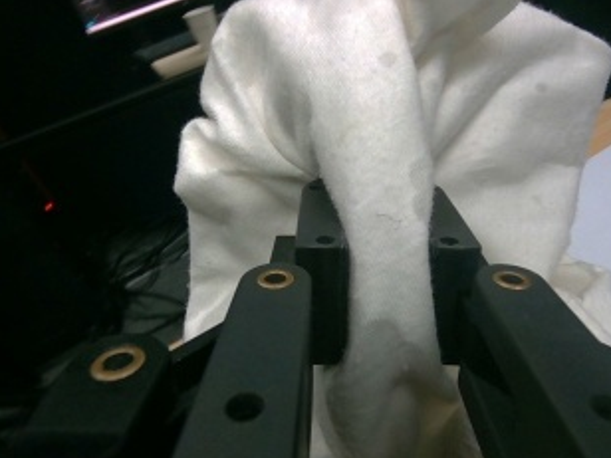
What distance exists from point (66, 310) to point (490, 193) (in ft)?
4.998

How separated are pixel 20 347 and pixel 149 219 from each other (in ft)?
2.131

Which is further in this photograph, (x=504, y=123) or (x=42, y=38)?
(x=42, y=38)

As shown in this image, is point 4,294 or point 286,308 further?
point 4,294

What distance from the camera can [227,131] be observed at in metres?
0.119

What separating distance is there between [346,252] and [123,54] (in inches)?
59.54

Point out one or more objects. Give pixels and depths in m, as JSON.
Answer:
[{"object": "white cloth", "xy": [385, 191], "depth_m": 0.087}]

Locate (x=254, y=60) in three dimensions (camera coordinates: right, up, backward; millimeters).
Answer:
(-13, 44, -113)

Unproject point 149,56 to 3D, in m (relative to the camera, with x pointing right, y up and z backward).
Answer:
(-0.431, 0.482, -1.235)

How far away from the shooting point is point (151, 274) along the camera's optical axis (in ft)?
5.631

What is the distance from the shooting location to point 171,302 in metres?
1.557

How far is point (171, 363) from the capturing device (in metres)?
0.066

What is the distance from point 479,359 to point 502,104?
7.4cm

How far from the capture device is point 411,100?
88 millimetres

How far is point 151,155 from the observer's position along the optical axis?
65.13 inches

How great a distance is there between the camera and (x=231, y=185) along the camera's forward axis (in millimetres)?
126

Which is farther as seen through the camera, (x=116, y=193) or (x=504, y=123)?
(x=116, y=193)

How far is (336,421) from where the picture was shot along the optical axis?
0.301ft
